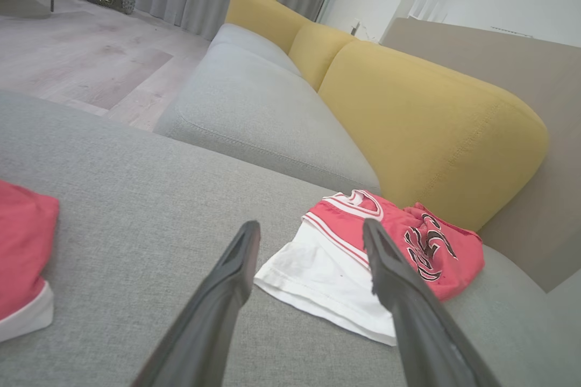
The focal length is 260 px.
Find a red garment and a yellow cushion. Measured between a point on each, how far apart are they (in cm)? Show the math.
Red garment: at (440, 248), depth: about 34.6 cm
Yellow cushion: at (320, 41), depth: about 165.5 cm
Gap across the image: about 110.9 cm
Depth gap = 165.5 - 34.6 = 130.9 cm
Straight-line distance = sqrt(gap across the image^2 + depth gap^2) = sqrt(110.9^2 + 130.9^2) = 171.6 cm
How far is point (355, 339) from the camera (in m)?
0.217
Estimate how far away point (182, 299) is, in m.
0.182
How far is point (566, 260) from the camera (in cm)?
69.1
